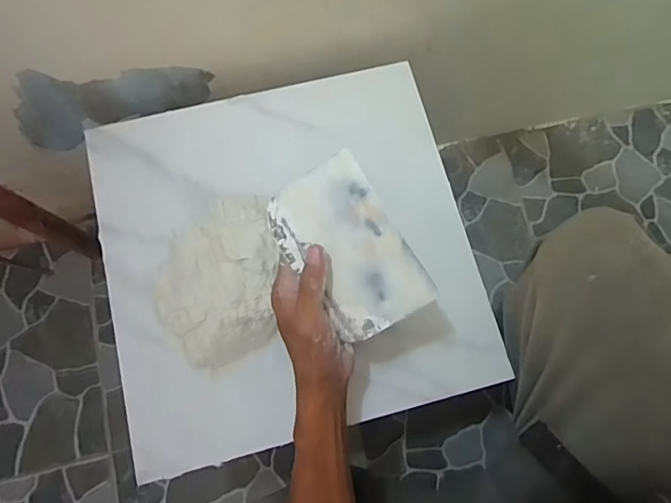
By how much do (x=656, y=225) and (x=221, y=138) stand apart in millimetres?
782

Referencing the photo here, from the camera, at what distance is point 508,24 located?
0.94 meters

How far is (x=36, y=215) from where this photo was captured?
21.74 inches

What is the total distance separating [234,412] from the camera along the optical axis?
1.744 ft

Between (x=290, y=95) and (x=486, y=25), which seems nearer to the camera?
(x=290, y=95)

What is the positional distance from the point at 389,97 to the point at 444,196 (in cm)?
13.0

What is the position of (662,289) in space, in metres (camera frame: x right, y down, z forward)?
(0.262, 0.031, 0.379)

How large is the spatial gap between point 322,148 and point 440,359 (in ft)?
0.87

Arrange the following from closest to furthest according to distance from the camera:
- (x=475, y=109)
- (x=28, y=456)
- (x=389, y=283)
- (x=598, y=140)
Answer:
(x=389, y=283)
(x=28, y=456)
(x=598, y=140)
(x=475, y=109)

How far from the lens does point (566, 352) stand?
16.19 inches

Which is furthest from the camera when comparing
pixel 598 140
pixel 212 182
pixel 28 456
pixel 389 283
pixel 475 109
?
pixel 475 109

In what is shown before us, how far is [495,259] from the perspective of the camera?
847 mm

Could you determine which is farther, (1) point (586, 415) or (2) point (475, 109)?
(2) point (475, 109)

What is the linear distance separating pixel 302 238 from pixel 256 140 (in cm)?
20.3

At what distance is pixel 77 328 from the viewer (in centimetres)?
80.0

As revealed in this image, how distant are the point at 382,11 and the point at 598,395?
452 mm

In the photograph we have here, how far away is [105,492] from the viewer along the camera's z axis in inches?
28.61

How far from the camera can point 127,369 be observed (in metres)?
0.49

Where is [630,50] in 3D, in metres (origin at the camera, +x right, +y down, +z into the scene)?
(0.568, -0.386, 0.913)

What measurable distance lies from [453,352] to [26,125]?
22.34 inches

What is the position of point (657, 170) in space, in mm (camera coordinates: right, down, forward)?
(609, -153, 896)

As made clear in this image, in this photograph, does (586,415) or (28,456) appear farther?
(28,456)

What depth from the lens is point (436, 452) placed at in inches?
29.90
